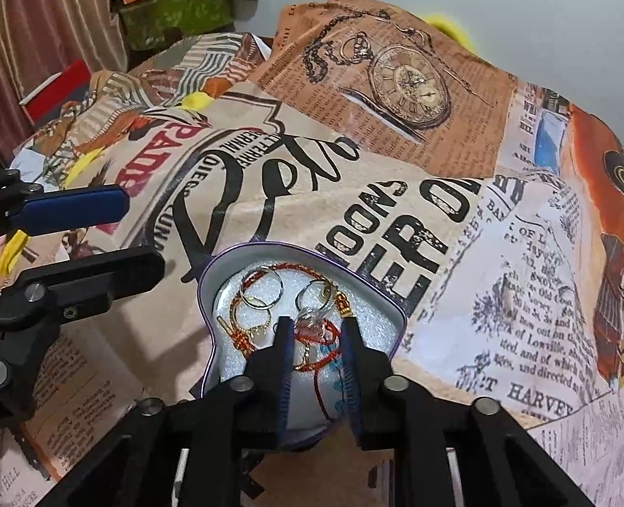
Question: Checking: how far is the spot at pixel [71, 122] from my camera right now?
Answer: 513 millimeters.

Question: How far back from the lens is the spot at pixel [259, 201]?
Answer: 185 millimeters.

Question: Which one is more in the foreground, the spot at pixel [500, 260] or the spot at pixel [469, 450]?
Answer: The spot at pixel [469, 450].

